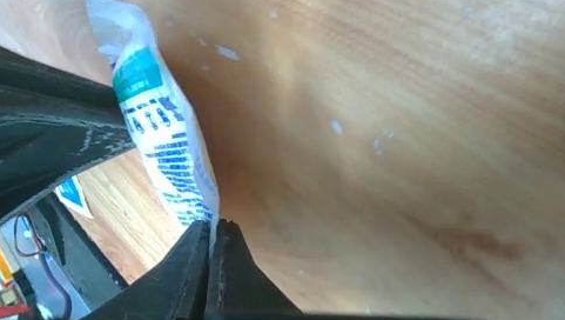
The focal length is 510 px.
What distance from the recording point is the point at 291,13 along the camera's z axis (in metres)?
0.110

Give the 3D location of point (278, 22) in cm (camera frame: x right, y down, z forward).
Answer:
(-0.1, -3.0, 11.4)

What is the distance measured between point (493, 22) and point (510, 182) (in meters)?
0.027

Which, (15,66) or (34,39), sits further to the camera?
(34,39)

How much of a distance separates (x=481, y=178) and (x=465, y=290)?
2.7cm

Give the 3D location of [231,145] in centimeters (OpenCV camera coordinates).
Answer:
(-1.5, -0.4, 15.1)

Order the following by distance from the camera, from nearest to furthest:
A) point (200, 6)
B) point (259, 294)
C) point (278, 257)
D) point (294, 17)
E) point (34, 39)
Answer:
point (259, 294)
point (294, 17)
point (200, 6)
point (278, 257)
point (34, 39)

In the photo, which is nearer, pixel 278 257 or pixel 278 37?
pixel 278 37

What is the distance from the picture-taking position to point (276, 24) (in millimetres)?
114

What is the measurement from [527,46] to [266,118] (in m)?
0.068

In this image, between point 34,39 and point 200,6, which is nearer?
point 200,6

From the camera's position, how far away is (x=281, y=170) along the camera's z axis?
13.8 cm

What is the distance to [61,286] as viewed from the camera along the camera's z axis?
1.621 ft

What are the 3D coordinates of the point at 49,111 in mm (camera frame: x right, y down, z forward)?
(-70, -15, 145)

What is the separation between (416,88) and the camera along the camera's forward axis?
9.5 cm

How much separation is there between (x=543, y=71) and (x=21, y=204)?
154 mm

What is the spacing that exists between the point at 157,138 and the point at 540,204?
0.301ft

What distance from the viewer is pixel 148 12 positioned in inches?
6.02

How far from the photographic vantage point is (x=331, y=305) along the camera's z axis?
0.148 metres

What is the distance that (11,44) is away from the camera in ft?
0.927

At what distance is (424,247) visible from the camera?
111mm

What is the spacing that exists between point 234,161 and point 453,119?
7.6 centimetres

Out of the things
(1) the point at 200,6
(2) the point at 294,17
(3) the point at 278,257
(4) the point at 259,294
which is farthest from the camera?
(3) the point at 278,257
